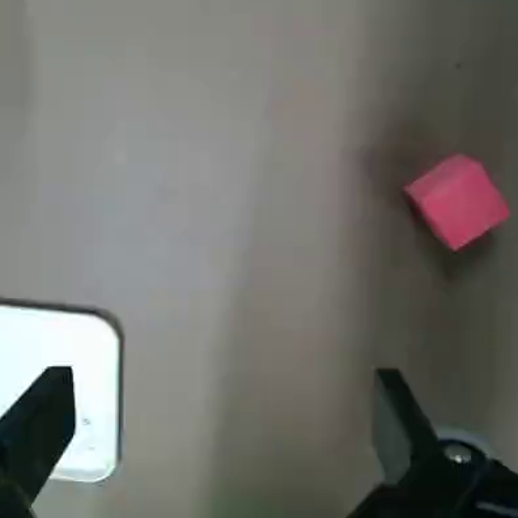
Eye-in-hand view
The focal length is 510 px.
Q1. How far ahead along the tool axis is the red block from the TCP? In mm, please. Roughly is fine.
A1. 312 millimeters.

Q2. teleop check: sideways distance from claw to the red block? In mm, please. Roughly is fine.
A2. Right 186 millimeters.

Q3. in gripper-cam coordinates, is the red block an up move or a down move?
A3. Up.

